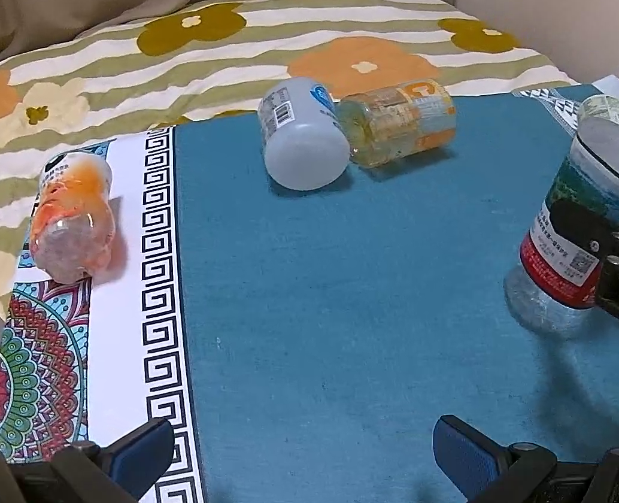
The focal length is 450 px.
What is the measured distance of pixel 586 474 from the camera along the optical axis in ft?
0.259

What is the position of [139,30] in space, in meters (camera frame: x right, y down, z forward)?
(-0.420, -0.578, 0.984)

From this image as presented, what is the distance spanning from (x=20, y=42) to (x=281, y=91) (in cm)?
135.5

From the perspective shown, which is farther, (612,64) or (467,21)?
(467,21)

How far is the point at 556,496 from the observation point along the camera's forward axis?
0.079 meters

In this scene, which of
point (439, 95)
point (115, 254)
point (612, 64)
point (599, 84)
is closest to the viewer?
point (115, 254)

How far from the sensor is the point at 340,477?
0.201m

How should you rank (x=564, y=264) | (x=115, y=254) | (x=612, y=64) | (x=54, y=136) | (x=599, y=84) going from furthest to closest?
1. (x=612, y=64)
2. (x=54, y=136)
3. (x=599, y=84)
4. (x=115, y=254)
5. (x=564, y=264)

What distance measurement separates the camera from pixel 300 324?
260 millimetres

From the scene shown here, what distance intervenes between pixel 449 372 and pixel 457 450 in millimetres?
127

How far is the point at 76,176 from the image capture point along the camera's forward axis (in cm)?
27.3

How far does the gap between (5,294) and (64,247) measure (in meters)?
0.372

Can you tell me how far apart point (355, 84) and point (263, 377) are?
27.22 inches

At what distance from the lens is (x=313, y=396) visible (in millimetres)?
230

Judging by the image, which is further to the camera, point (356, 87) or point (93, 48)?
point (93, 48)

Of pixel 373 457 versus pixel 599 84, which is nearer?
pixel 373 457

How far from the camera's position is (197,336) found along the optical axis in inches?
9.97

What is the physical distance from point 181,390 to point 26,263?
167 mm

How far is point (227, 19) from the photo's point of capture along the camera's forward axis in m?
0.974

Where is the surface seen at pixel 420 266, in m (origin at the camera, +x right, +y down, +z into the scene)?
(0.073, 0.009, 0.287)

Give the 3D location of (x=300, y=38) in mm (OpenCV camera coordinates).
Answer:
(-17, -480, 920)

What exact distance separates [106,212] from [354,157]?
0.618 feet

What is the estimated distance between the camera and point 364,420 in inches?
8.72
